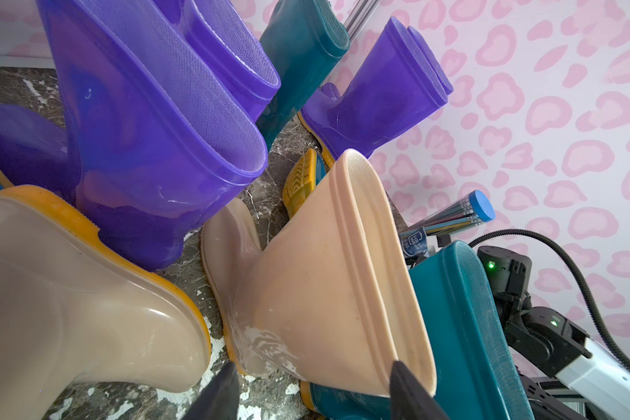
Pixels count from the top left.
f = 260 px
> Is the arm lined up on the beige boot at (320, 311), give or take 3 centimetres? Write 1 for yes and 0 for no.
0
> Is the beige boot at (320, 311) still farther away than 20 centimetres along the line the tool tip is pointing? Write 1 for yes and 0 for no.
0
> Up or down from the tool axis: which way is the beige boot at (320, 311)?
down
